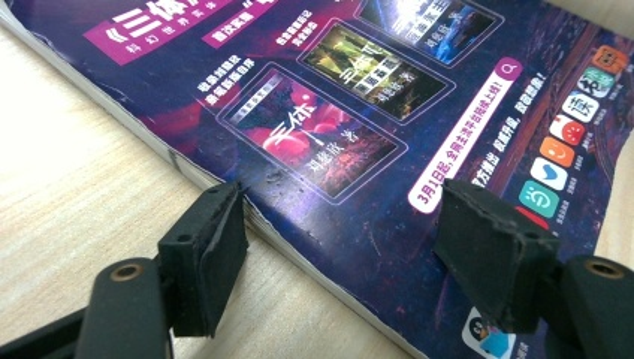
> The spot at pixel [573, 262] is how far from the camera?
roughly 2.4 inches
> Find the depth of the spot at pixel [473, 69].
roughly 6.3 inches
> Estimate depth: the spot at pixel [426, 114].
roughly 5.4 inches
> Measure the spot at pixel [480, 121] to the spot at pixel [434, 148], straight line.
roughly 1.2 inches
